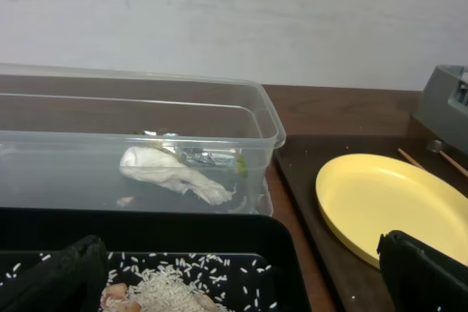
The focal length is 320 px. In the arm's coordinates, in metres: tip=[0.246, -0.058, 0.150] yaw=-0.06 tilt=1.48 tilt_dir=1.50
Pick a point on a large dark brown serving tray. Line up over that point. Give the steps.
Large dark brown serving tray: at (353, 278)
Where the gripper would land: below the picture
Gap right in the picture ≈ 0.125 m
Gap up in the picture ≈ 0.110 m
Picture right, in the arm's axes = (cos(yaw), sin(yaw)) = (cos(-0.06), sin(-0.06)) = (0.998, -0.060)
Picture up, in the arm's axes = (-sin(yaw), cos(yaw)) = (0.060, 0.998)
Move = gap right * picture right + gap up * picture up = 0.125 * (0.998, -0.060) + 0.110 * (0.060, 0.998) = (0.131, 0.102) m
Goal = tip + move = (0.246, -0.058) + (0.131, 0.102) = (0.377, 0.044) m
Length of the move = sqrt(0.131^2 + 0.102^2) = 0.166 m
Lined up before the move (within 0.02 m)? 0.166 >= 0.02, so no
